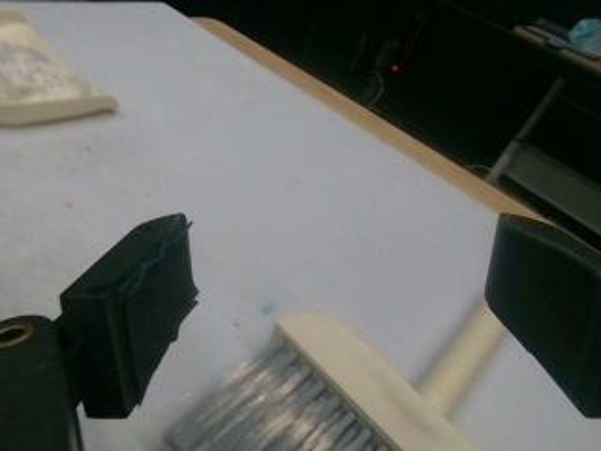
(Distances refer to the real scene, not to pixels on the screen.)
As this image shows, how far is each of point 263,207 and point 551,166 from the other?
60.92 inches

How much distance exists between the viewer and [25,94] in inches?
11.54

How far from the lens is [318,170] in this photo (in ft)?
1.209

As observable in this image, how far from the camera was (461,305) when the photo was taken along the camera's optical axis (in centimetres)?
28.7

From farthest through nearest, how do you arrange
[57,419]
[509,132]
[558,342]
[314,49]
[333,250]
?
[314,49], [509,132], [333,250], [558,342], [57,419]

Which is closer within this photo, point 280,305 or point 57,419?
point 57,419

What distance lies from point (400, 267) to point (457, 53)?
174.2 centimetres

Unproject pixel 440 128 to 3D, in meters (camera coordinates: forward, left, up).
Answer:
(1.861, -0.644, 0.445)

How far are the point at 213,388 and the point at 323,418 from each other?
54 millimetres

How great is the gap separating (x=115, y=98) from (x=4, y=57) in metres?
0.077

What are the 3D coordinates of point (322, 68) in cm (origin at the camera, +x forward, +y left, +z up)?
(178.3, -9.6, 68.7)

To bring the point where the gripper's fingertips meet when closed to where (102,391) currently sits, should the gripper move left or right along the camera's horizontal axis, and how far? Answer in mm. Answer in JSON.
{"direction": "left", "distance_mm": 43}

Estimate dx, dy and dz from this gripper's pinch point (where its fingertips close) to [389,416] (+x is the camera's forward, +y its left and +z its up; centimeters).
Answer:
(7.1, -3.0, -8.0)

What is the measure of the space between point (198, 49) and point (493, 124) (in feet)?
4.780

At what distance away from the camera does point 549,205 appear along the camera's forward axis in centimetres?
155.6

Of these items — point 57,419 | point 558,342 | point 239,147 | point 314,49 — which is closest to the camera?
point 57,419

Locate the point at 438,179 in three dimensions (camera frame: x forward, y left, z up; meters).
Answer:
(0.421, -0.143, 0.048)

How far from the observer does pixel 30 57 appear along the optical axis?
0.312 metres

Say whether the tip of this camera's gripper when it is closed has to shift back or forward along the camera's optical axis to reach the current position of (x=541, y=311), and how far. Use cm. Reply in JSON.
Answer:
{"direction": "back", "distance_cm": 3.1}

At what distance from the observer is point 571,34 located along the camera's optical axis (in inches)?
43.63

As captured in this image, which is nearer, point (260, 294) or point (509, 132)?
point (260, 294)

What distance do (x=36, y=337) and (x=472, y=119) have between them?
1.878 m

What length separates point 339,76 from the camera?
1779mm

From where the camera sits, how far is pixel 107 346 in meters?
0.065

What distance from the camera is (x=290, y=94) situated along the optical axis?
1.559 ft

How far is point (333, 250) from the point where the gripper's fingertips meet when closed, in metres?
0.182

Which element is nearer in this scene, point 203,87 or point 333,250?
point 333,250
